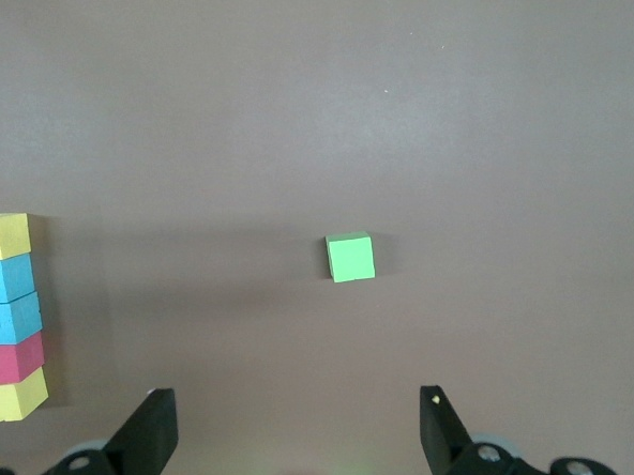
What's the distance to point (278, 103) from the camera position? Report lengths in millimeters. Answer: Around 600 millimeters
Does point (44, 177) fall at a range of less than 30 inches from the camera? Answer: Yep
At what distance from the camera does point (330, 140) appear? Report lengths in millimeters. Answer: Around 610 millimeters
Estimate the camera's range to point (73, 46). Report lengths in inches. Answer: Around 22.9 inches
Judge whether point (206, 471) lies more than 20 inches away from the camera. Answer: Yep
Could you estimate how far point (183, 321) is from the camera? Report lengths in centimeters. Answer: Around 65.5 centimeters
